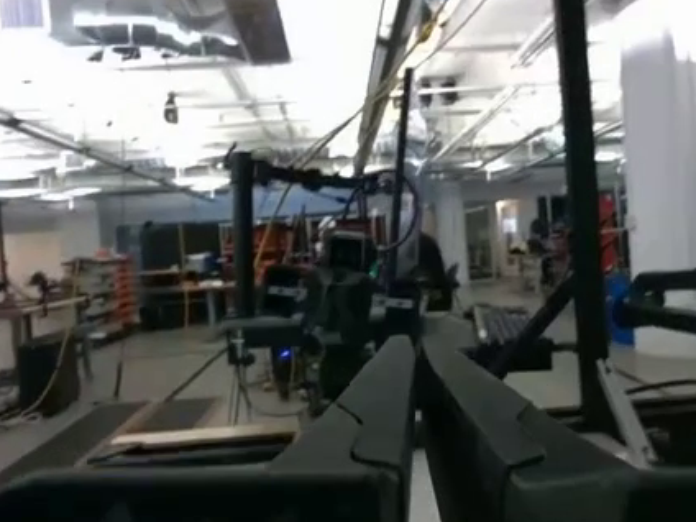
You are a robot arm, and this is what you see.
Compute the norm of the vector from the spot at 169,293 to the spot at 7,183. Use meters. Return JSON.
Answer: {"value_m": 1.8}
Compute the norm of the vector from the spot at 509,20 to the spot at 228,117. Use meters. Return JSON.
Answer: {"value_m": 2.7}
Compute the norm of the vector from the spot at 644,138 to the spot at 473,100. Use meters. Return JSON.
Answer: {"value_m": 1.7}
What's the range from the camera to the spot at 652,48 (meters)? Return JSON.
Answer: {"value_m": 3.4}
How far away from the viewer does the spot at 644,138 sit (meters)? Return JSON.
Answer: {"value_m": 3.4}
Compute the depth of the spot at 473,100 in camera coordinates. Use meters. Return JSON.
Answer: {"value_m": 4.8}
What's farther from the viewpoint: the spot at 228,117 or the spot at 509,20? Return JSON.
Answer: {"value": "spot at 228,117"}
